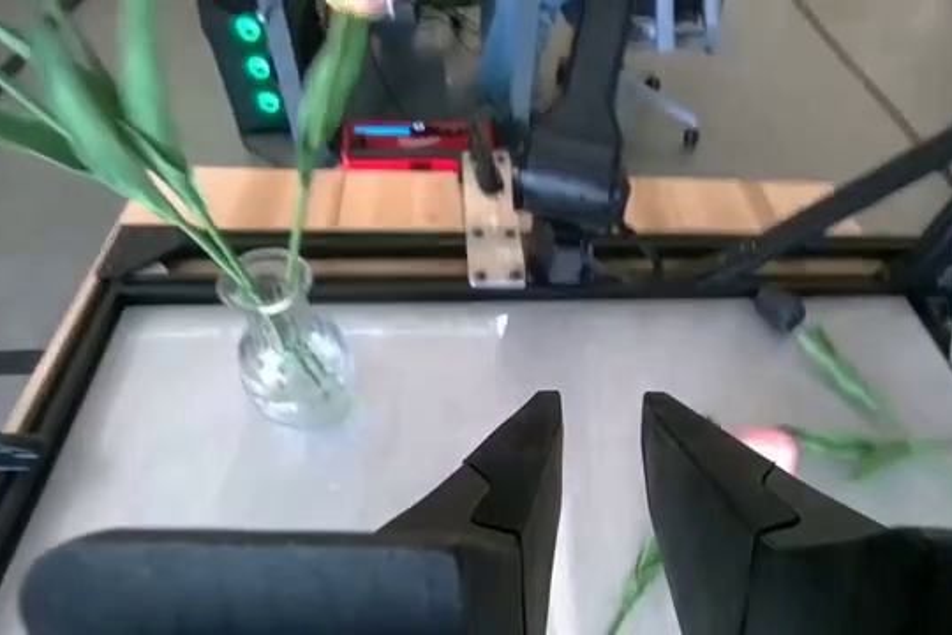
In a straight line, how far is the leaf at pixel (147, 104) from the fingertips?
A. 12.0 centimetres
B. 25.6 centimetres
C. 2.7 centimetres
D. 5.6 centimetres
Answer:
B.
